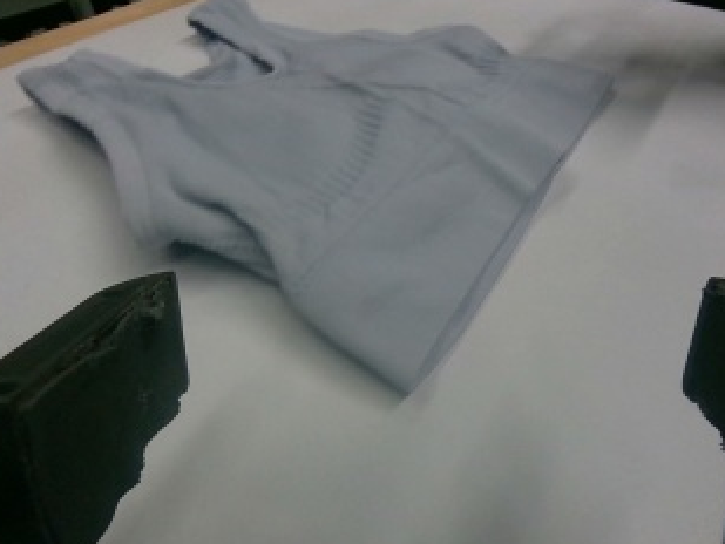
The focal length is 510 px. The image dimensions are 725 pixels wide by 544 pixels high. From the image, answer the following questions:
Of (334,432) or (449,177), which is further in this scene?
(449,177)

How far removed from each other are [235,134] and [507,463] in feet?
0.639

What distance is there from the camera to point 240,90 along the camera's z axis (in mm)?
276

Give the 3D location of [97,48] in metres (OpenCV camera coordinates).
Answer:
(-0.214, -0.182, 0.422)

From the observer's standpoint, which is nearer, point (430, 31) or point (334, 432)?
point (334, 432)

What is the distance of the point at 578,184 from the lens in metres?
0.281

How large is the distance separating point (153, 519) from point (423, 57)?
1.098 ft

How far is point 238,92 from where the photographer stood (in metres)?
0.274

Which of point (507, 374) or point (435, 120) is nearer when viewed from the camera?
point (507, 374)

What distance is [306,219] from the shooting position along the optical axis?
0.719 feet

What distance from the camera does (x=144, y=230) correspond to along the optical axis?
21.7 centimetres

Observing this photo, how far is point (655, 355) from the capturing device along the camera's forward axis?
19.8 cm

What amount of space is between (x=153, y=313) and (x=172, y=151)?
7.33 inches

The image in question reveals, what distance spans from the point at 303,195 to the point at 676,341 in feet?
0.558

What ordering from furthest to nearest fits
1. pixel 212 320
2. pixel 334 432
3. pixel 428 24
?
pixel 428 24, pixel 212 320, pixel 334 432

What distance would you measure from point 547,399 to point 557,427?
0.038ft

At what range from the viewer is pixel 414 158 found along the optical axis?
0.249 metres

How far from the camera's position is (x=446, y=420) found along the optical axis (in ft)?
0.596

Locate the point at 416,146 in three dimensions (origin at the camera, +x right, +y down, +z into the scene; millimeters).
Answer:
(27, -63, 253)

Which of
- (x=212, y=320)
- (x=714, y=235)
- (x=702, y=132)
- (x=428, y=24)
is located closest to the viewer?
(x=212, y=320)

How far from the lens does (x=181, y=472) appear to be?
17.2cm

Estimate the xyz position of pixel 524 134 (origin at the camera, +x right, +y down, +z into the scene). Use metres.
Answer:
(0.088, -0.075, 0.273)

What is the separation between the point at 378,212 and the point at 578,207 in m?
0.114
